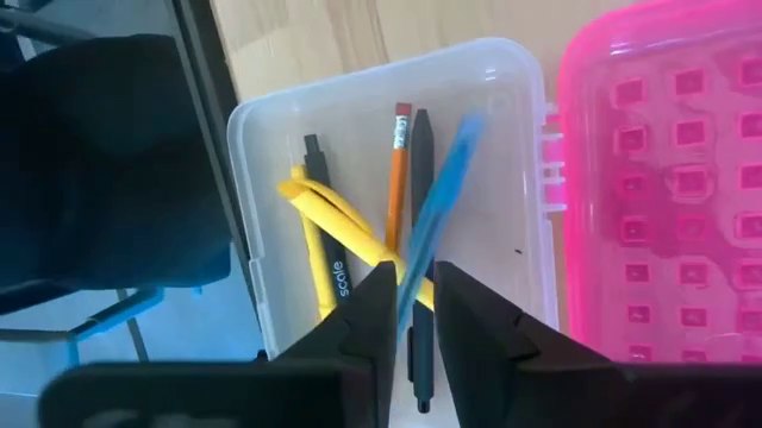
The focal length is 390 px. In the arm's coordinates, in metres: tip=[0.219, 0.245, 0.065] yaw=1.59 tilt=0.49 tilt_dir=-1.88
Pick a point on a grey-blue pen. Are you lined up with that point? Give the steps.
Grey-blue pen: at (431, 220)
Spot straight below the gripper: (472, 229)
Error right in the image ~ -0.014 m
Error up in the image ~ 0.006 m
Image right, in the arm's axes = (cos(yaw), sin(yaw)) = (cos(1.59), sin(1.59)) = (-0.019, 1.000)
Image up, in the arm's axes = (-sin(yaw), cos(yaw)) = (-1.000, -0.019)
Move = error right * image right + error up * image up = -0.014 * (-0.019, 1.000) + 0.006 * (-1.000, -0.019) = (-0.006, -0.014) m
Target = tip + move = (0.219, 0.245) + (-0.006, -0.014) = (0.213, 0.231) m
Distance to move = sqrt((-0.006)**2 + (-0.014)**2) = 0.015 m
Lined up (within 0.02 m)? 0.015 < 0.02, so yes
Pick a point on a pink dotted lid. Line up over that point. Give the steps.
Pink dotted lid: at (667, 178)
Spot straight below the gripper: (472, 229)
Error right in the image ~ 0.067 m
Error up in the image ~ 0.026 m
Image right, in the arm's axes = (cos(yaw), sin(yaw)) = (cos(1.59), sin(1.59)) = (-0.019, 1.000)
Image up, in the arm's axes = (-sin(yaw), cos(yaw)) = (-1.000, -0.019)
Move = error right * image right + error up * image up = 0.067 * (-0.019, 1.000) + 0.026 * (-1.000, -0.019) = (-0.027, 0.067) m
Target = tip + move = (0.219, 0.245) + (-0.027, 0.067) = (0.192, 0.312) m
Distance to move = sqrt((-0.027)**2 + 0.067**2) = 0.072 m
Lined up already (within 0.02 m)? 0.072 >= 0.02, so no
